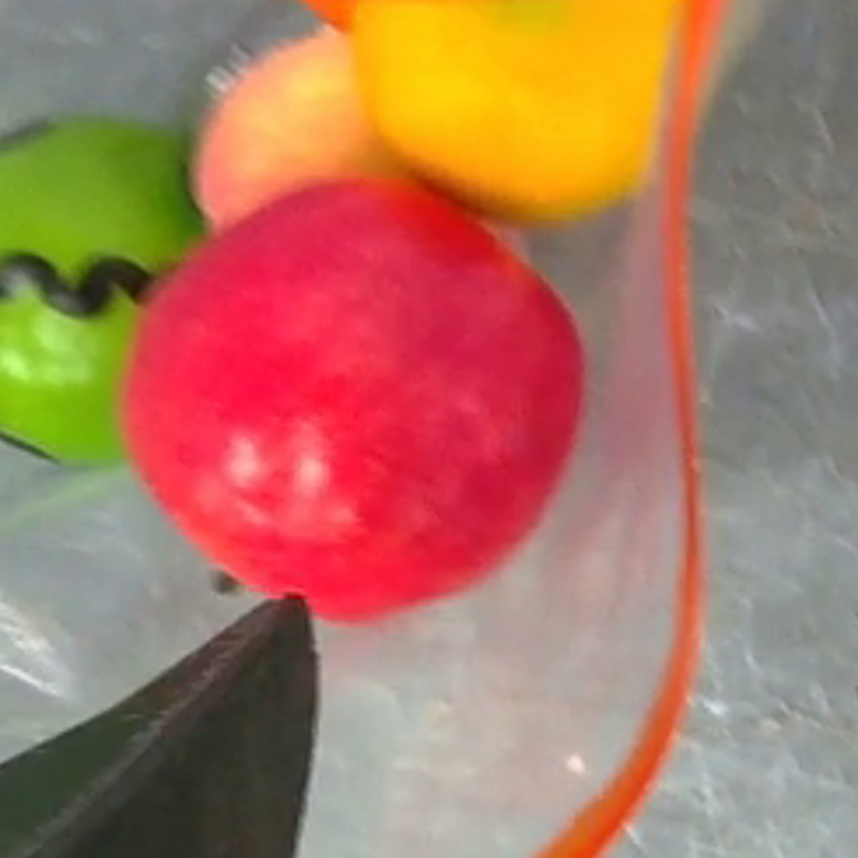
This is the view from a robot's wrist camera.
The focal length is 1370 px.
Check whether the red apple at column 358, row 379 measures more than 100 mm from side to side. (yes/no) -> no
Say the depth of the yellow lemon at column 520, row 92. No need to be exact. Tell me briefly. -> Approximately 221 mm.
